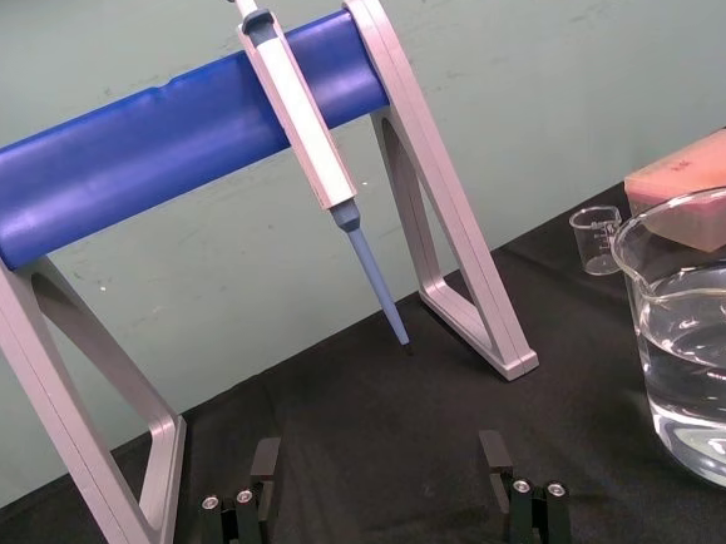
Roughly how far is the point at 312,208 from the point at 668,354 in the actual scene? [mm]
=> 528
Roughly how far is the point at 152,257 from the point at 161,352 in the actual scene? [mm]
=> 140
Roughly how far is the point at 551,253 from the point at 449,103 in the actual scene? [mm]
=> 348
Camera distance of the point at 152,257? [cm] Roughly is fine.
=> 64
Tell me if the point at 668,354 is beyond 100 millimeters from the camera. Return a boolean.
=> True
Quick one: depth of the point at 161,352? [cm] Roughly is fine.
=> 69
